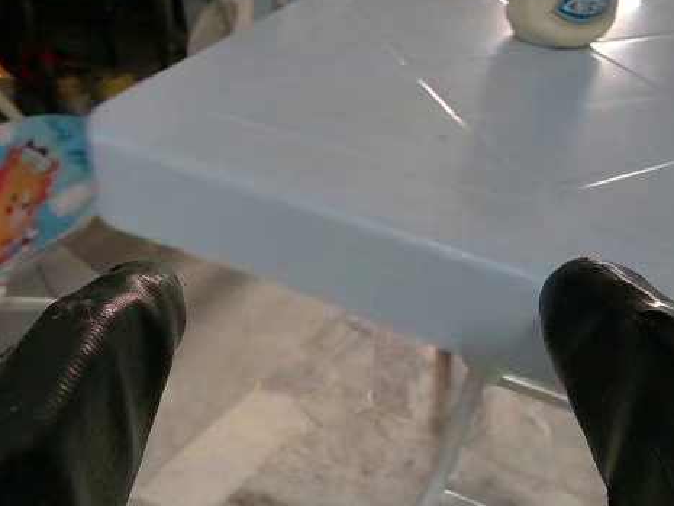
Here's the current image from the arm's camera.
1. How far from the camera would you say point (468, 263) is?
Close to 18 cm.
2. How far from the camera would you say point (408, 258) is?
Close to 18 cm.
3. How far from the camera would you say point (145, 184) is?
Close to 21 cm.
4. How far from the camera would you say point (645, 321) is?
Close to 8 cm.
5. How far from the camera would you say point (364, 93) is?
Close to 26 cm.
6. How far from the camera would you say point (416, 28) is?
Close to 33 cm.
